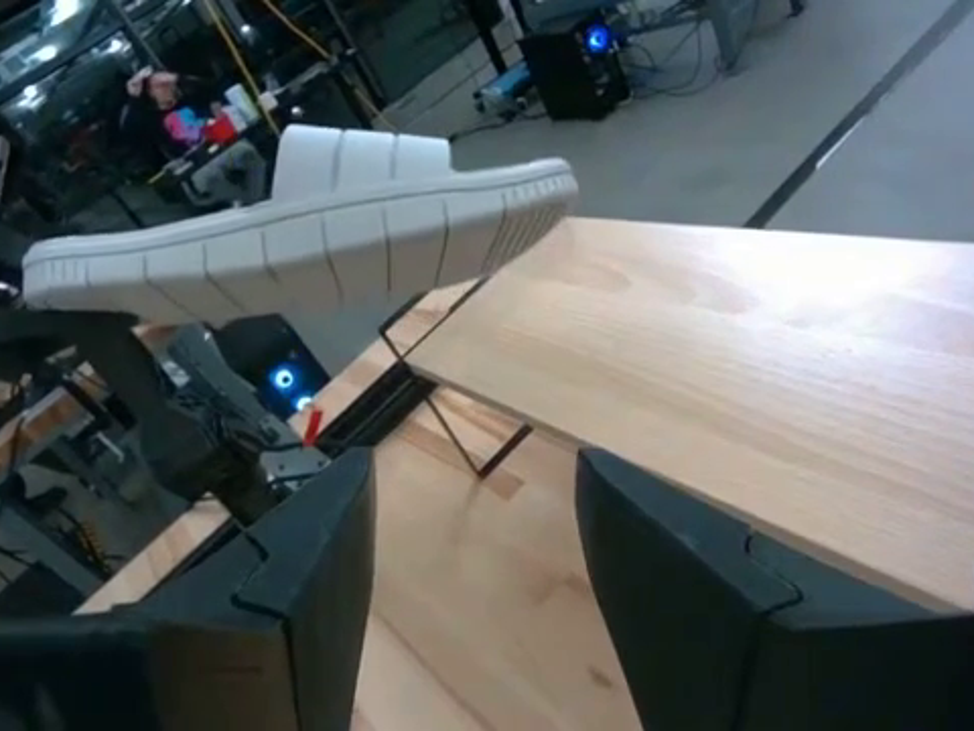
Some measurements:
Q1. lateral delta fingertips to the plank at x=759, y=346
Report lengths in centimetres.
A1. Right: 16.9 cm

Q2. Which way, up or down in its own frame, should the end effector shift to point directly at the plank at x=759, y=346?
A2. Down

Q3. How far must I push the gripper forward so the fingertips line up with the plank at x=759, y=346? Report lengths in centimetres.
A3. 24.3 cm

